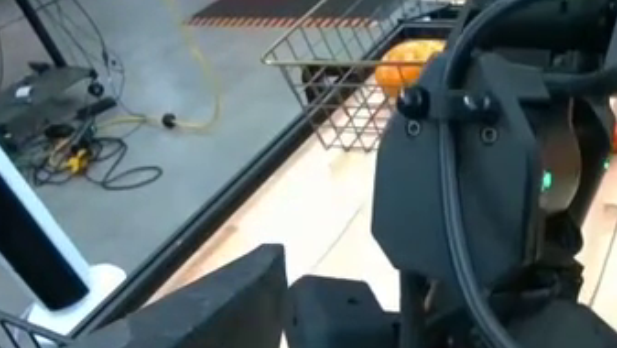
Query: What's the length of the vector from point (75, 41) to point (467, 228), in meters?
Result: ~3.841 meters
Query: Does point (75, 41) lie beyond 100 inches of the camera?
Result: Yes.
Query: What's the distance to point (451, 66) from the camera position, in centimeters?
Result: About 18.9 centimeters.
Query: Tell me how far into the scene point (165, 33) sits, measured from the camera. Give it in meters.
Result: That's 3.838 meters.
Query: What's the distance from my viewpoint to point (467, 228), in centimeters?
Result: That's 18.7 centimeters.
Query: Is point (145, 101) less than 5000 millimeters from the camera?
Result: Yes.
